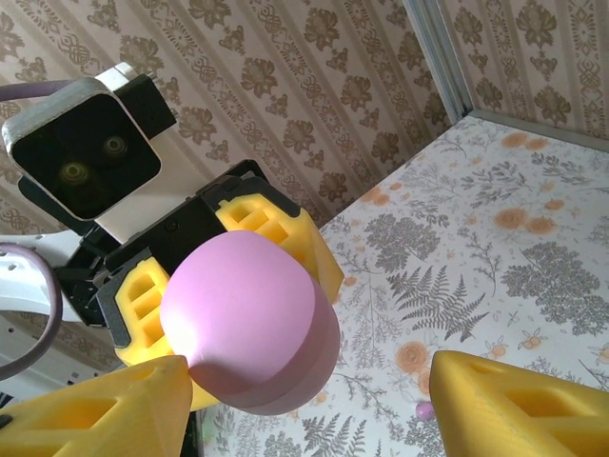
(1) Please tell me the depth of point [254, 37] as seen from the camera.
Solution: 63.9 cm
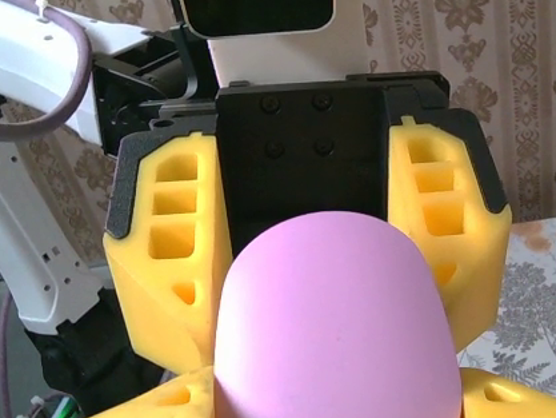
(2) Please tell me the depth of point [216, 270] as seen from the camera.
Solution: 11.8 cm
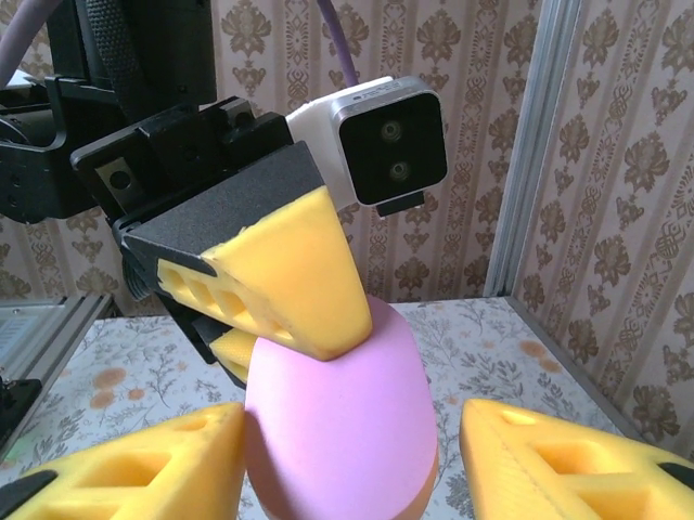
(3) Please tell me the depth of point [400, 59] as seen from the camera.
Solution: 64.5 cm
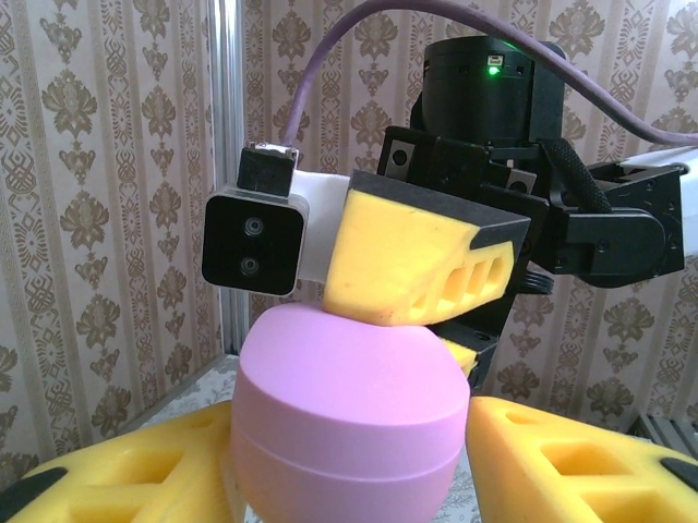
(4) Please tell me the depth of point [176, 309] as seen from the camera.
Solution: 70.3 cm
